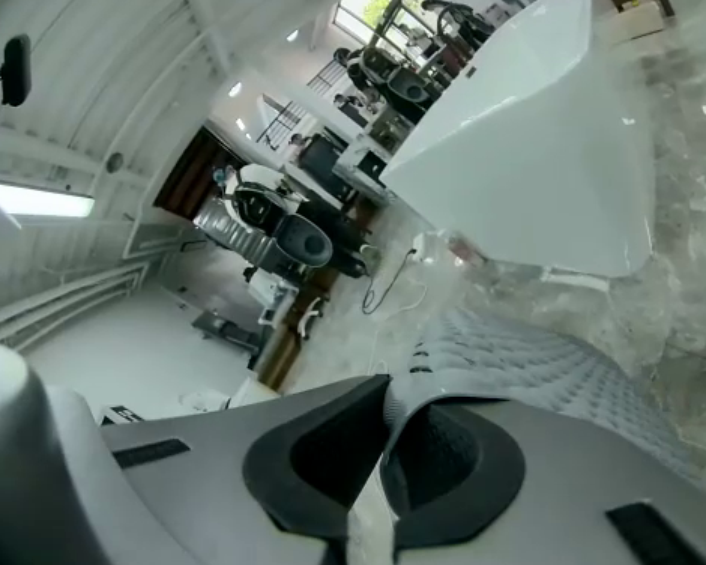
1. Tell me the distance from the camera to the surface at column 476, row 286. In centimetres, please. Number only.
87.2
2. Could you estimate how far the surface at column 597, row 191 is from the camera? In centimetres, please. Number only.
25.2
3. Give the depth of the surface at column 419, row 155 relative to the camera. In centimetres, please. Number only.
53.5
4. The surface at column 241, row 146: less than 500 cm from camera? (yes/no)
yes
5. Checking: how far is the surface at column 259, row 292 from my camera right now? In centimetres, please. Number only.
288.8
6. In this picture, how far from the camera is the surface at column 586, row 280? In centimetres, please. Number only.
46.0
7. Estimate how far from the lens the surface at column 283, row 350 is. In centimetres, please. Number only.
296.4
